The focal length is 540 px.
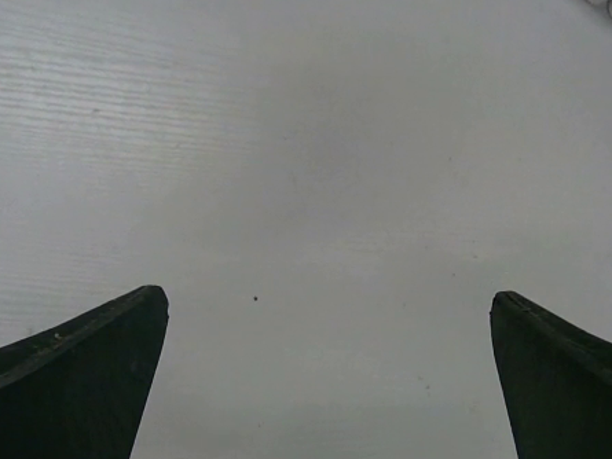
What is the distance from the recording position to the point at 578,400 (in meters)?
0.090

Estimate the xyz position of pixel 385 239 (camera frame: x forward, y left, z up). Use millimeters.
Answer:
(330, -50, -6)

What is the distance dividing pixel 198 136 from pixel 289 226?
0.235ft

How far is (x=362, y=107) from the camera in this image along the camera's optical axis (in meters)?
0.333

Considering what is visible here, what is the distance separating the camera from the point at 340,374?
31.7 cm

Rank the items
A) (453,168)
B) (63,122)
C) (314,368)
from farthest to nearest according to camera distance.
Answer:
(453,168) → (314,368) → (63,122)

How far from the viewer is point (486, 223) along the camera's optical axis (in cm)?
34.8

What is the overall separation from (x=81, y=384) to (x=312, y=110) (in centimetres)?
24.6

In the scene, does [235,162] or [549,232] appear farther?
[549,232]

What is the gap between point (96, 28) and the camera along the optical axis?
0.982ft

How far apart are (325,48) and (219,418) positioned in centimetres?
22.5

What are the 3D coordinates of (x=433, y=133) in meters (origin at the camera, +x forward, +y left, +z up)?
(0.343, -0.083, 0.062)

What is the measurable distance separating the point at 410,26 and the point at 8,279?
0.276 m

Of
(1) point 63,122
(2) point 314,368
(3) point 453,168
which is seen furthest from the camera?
(3) point 453,168

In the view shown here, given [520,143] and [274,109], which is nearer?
[274,109]

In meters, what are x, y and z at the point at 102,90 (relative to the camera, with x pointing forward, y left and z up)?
(0.298, 0.109, 0.075)

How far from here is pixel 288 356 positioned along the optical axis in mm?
311

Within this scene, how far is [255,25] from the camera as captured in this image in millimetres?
320

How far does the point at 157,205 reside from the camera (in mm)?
300

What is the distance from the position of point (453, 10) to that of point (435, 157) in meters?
0.102

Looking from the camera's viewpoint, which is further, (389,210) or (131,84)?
(389,210)

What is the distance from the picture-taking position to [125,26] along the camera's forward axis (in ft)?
0.994

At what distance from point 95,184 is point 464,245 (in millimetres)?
222
